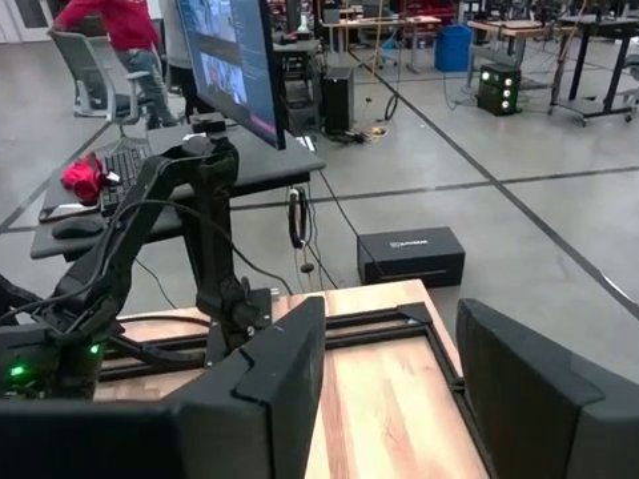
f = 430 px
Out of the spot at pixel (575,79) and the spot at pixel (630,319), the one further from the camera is the spot at pixel (575,79).
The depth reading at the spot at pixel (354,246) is 2.6 m.
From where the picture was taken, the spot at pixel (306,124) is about 4.4 m away.
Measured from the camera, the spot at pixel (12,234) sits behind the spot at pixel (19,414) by 2.8 m.
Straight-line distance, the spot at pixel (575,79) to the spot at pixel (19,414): 5.4 m.
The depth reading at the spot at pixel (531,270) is 2.3 m.
